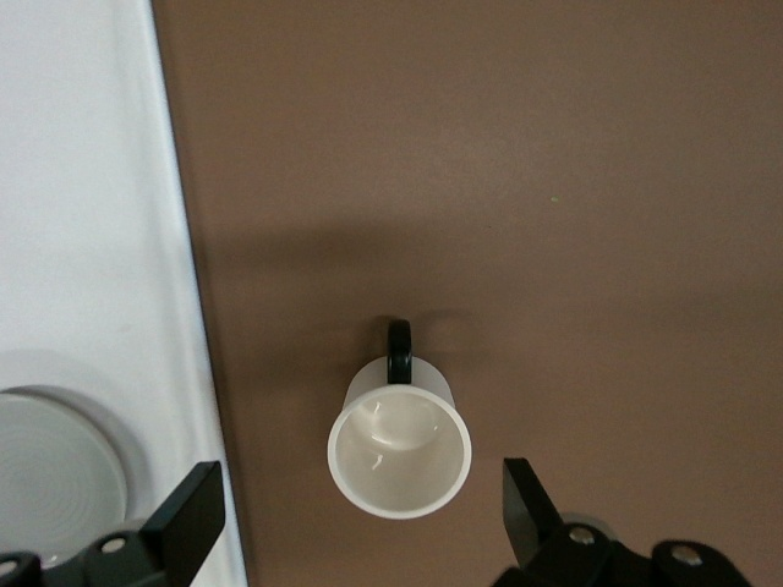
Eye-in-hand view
> Distance of the cup from the gripper fingertips, in inches? Roughly is fine. Don't use digits.
ten inches
